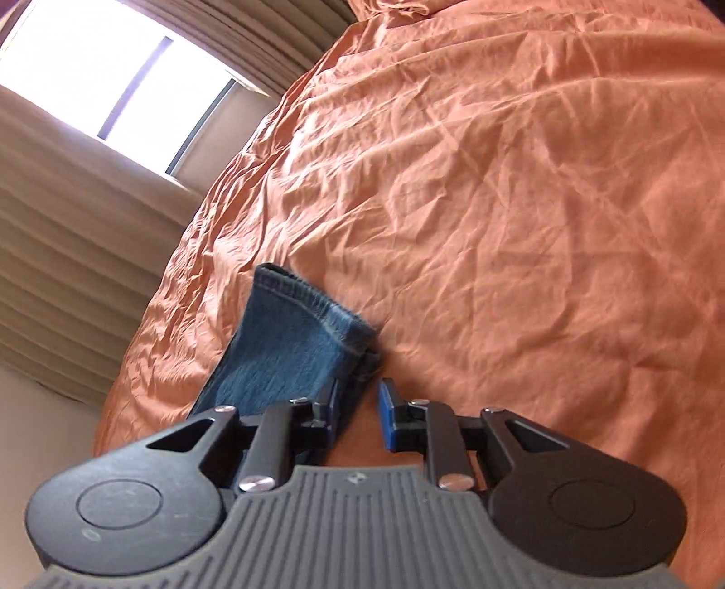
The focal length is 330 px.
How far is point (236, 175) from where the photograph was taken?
62.4cm

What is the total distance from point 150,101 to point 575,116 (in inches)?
69.55

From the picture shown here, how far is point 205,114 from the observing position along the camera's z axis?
1.286 meters

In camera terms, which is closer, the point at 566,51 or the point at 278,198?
the point at 566,51

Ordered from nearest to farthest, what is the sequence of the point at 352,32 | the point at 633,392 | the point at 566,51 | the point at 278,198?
the point at 633,392 < the point at 566,51 < the point at 278,198 < the point at 352,32

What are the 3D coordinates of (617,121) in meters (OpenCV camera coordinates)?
(0.132, -0.093, 0.115)

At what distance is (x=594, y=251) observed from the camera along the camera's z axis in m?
0.117

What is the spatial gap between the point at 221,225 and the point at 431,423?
53.0 cm

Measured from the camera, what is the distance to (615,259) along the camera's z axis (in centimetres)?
10.9

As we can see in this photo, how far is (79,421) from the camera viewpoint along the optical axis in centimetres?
138.1

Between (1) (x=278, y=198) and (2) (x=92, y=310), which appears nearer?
(1) (x=278, y=198)

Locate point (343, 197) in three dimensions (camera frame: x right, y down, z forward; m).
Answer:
(-0.012, -0.089, 0.279)

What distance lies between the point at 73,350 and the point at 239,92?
5.183 ft

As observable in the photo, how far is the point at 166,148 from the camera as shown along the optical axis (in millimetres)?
1337

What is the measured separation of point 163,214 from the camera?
1.289m

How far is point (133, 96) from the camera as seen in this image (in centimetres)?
113.6

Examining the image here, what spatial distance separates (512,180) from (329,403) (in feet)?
0.474

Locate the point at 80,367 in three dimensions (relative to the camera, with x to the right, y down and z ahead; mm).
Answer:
(-1542, 357, 1400)

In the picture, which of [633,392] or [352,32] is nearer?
[633,392]

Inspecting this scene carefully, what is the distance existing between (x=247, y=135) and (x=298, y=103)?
1.044m

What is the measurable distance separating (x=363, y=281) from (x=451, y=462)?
0.164 meters

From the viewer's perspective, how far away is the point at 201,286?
1.675 ft

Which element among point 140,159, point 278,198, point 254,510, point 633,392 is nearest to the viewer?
point 254,510
